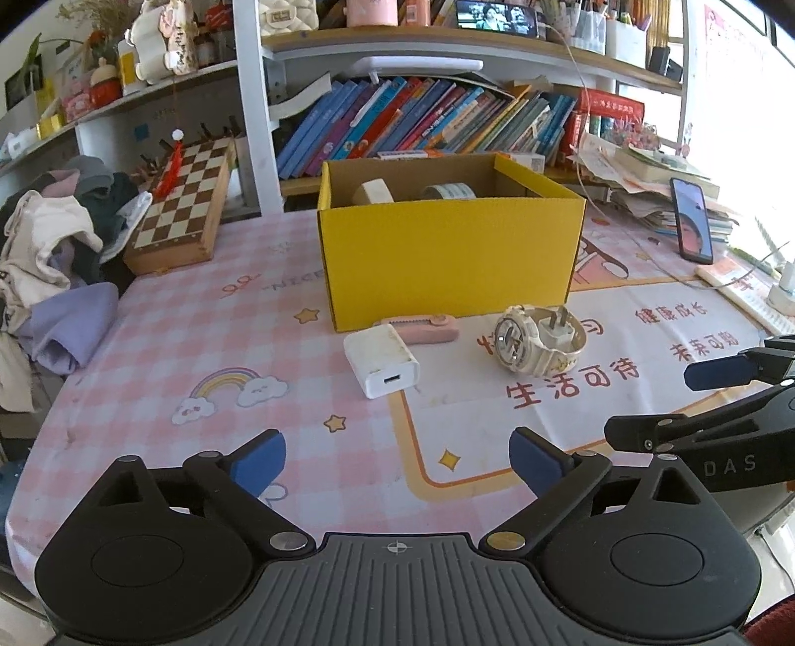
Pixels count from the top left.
(1) How wide must the gripper open to fit around the white USB charger block? (in centimeters)
Solution: 4.4
(2) Which is closest to the camera between the white USB charger block and the propped phone?
Solution: white USB charger block
(3) Please identify which of the small white plug and the chessboard box located at x=182, y=209 is nearest the camera.
Solution: small white plug
(4) For the yellow cardboard box located at x=447, y=253 and the cream wristwatch, which is farther from the camera?
Solution: yellow cardboard box
(5) Range to the pink comb case? (in centimeters)
Solution: 31.5
